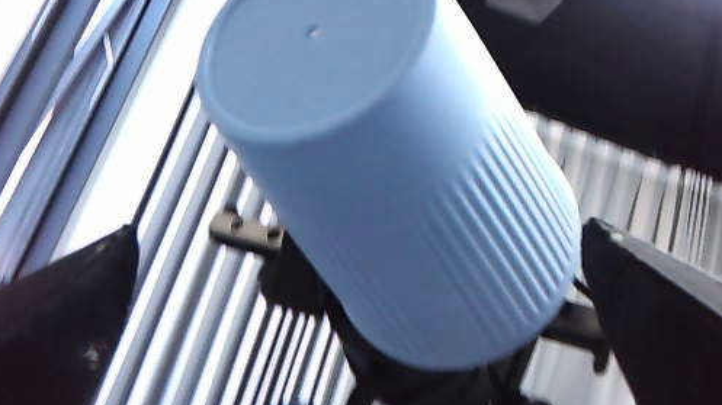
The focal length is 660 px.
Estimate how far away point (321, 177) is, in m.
0.17
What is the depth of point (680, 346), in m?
0.10
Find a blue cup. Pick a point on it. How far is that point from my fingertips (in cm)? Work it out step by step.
Where the fingertips would meet: at (360, 242), depth ≈ 13.3 cm
Blue cup: at (352, 86), depth ≈ 16.4 cm
Forward = object depth − fingertip depth = 16.4 − 13.3 = 3.1 cm
Right of the fingertips ≈ -0.2 cm
Down from the fingertips ≈ -3.3 cm
Distance = √(forward² + right² + down²) = √(3.1² + (-0.2)² + (-3.3)²) = 4.5 cm
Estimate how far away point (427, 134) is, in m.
0.17
